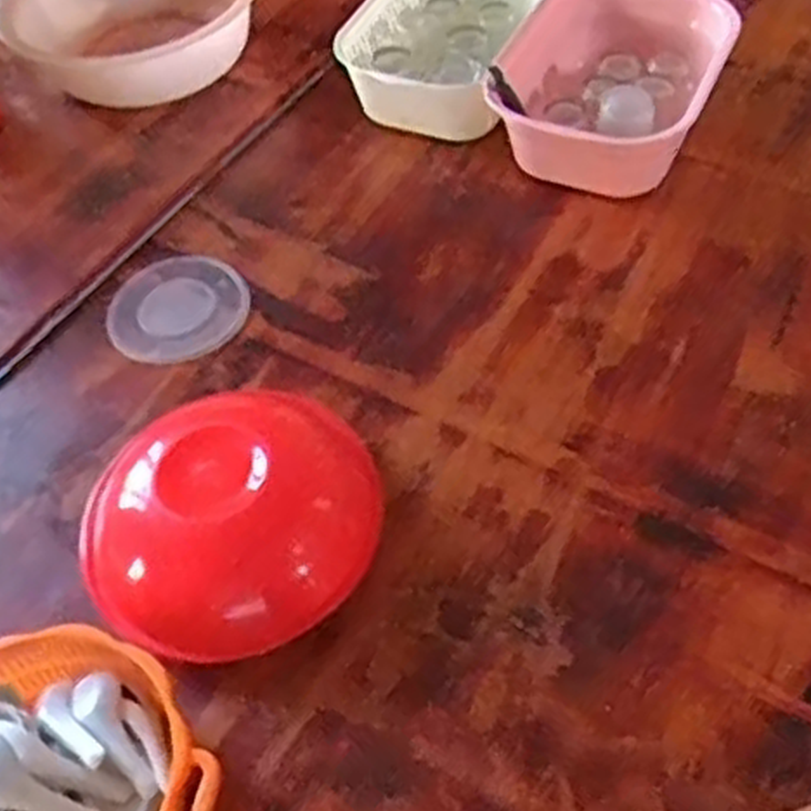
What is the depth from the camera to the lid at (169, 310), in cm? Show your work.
Edge pixels: (106, 310), (250, 310)
Real size parallel to the image plane ≈ 15.1 cm
Size in the image = 250 - 106 = 144 px
Focal length ≈ 1000 px
Distance from the camera = focal length × real size / size in the image = 1000 × 15.1 / 144 = 104.9 cm
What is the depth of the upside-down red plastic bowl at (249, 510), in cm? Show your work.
Edge pixels: (81, 522), (384, 522)
Real size parallel to the image plane ≈ 25.3 cm
Size in the image = 384 - 81 = 303 px
Distance from the camera = focal length × real size / size in the image = 1000 × 25.3 / 303 = 83.5 cm
